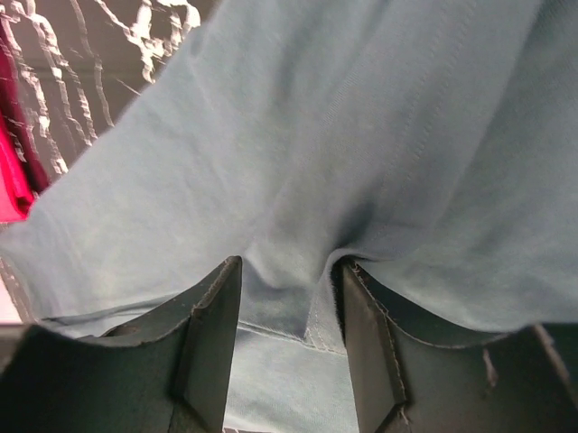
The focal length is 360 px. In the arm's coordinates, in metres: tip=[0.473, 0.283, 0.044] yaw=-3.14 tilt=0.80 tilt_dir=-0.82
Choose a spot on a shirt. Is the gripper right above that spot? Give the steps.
Shirt: at (316, 117)
Spot straight below the gripper: (311, 252)
Offset right in the image: about 0.003 m
Offset up in the image: about 0.059 m
Image right, in the arm's axes = (cos(yaw), sin(yaw)) = (cos(-3.14), sin(-3.14)) = (-1.000, -0.002)
Image up, in the arm's axes = (-sin(yaw), cos(yaw)) = (0.002, -1.000)
Move = offset right * image right + offset up * image up = 0.003 * (-1.000, -0.002) + 0.059 * (0.002, -1.000) = (-0.003, -0.059) m
Target = tip + move = (0.473, 0.283) + (-0.003, -0.059) = (0.470, 0.224) m
Distance to move = sqrt((-0.003)^2 + (-0.059)^2) = 0.059 m
Lined up (within 0.02 m)? 0.059 >= 0.02, so no
